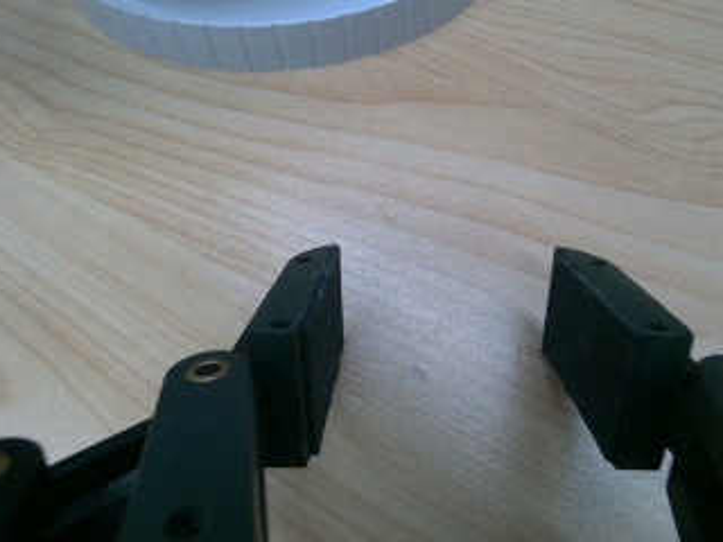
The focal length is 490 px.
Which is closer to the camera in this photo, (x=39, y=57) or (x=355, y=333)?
(x=355, y=333)

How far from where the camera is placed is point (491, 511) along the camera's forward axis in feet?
0.297

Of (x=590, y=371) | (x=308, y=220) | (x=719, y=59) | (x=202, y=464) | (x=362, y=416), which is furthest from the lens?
(x=719, y=59)

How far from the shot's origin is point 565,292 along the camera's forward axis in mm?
84

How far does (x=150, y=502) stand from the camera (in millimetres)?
47

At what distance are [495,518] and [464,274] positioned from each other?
5.2 centimetres

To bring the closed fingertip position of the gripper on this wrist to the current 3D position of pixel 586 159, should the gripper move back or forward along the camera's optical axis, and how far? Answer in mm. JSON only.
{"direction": "forward", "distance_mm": 20}

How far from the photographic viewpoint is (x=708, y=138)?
132 millimetres

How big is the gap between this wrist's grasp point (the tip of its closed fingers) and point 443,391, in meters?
0.021

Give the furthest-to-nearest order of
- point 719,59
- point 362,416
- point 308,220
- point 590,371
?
1. point 719,59
2. point 308,220
3. point 362,416
4. point 590,371

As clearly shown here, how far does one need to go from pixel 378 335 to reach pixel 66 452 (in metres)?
0.066

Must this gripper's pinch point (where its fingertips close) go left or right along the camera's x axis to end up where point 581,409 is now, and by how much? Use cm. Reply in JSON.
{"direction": "right", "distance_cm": 1.8}

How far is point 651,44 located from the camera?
0.504 ft

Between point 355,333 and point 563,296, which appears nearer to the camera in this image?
point 563,296

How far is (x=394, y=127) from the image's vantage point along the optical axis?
5.56 inches

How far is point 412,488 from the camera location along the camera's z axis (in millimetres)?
94

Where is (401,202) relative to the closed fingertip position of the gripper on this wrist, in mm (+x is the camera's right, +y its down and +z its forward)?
(-9, -24, 17)

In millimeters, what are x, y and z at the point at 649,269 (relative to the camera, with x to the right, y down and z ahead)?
(70, 0, 113)

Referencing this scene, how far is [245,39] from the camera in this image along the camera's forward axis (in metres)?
0.148

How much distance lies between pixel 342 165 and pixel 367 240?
2.5 centimetres

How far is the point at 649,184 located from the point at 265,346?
4.41 inches

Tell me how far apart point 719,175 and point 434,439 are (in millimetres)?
106

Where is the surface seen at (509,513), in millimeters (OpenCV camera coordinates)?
(28, 46, 90)

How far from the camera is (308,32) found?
147 millimetres

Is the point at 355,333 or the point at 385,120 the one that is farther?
the point at 385,120

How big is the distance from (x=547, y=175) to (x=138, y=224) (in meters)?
0.108

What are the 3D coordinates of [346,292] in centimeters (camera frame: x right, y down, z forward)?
(-0.3, 0.5, 11.6)
